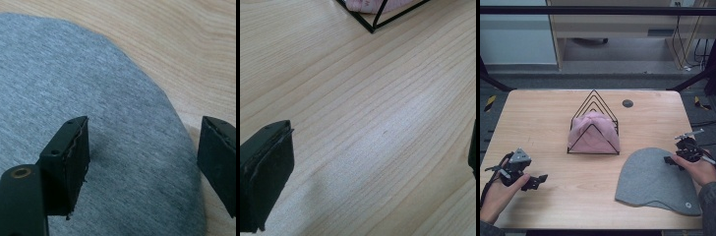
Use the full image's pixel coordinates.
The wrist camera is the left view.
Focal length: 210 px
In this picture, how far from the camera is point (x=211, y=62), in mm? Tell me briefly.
Along the camera's viewing axis, point (x=211, y=62) is 123 millimeters out.
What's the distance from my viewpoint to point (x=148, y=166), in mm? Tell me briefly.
Point (x=148, y=166) appears at a camera distance of 94 millimeters.
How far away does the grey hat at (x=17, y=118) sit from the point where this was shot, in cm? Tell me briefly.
The grey hat at (x=17, y=118) sits 10.7 centimeters from the camera.
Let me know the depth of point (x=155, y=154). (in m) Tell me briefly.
From the viewpoint of this photo, point (x=155, y=154) is 0.095 meters away.
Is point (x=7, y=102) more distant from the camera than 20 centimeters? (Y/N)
N
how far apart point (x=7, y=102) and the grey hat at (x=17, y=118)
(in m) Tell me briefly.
distance from point (x=7, y=102) to the grey hat at (x=17, y=118) is roughly 0.011 meters
